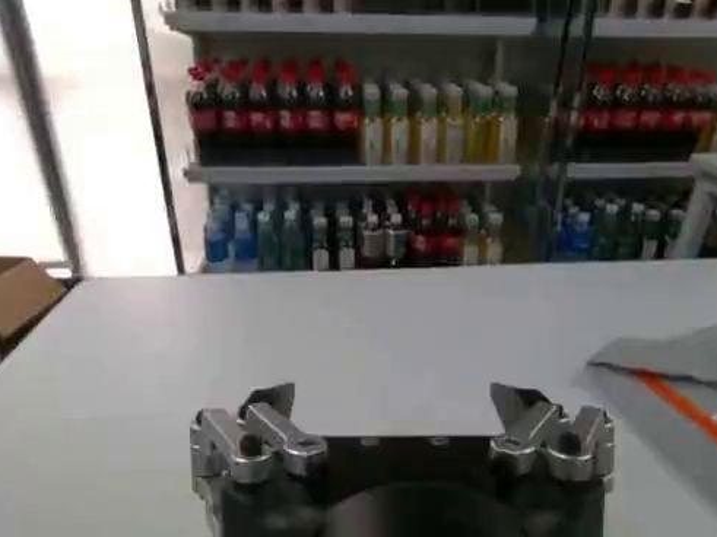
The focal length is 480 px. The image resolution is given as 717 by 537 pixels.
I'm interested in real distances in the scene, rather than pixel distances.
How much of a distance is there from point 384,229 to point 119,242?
1.235 m

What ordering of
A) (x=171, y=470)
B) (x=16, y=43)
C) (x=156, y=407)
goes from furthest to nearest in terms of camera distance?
(x=16, y=43), (x=156, y=407), (x=171, y=470)

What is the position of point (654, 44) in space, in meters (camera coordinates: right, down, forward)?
(0.938, -0.709, 1.506)

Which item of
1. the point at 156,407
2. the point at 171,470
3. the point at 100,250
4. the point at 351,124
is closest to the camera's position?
the point at 171,470

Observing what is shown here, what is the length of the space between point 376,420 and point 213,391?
0.425ft

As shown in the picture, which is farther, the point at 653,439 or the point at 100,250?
the point at 100,250

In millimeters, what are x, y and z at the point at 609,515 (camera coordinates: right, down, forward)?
(150, 148, 281)

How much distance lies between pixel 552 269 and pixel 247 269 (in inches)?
37.69

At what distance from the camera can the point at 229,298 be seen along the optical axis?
0.510m

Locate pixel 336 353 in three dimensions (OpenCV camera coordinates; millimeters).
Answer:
(-19, 75, 424)

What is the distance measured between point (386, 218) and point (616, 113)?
683 millimetres

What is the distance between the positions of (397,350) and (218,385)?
154mm

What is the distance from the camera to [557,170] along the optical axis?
1188 mm

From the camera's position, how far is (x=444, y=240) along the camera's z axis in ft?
4.483

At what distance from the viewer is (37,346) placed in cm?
42.9

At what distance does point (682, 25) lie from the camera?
1199mm

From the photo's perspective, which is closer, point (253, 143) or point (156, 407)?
point (156, 407)

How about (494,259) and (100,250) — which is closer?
(494,259)

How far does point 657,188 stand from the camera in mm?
1544

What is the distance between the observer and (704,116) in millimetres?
1298

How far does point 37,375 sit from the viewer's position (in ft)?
1.285

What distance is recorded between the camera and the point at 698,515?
28.1cm

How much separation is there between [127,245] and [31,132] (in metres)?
0.523
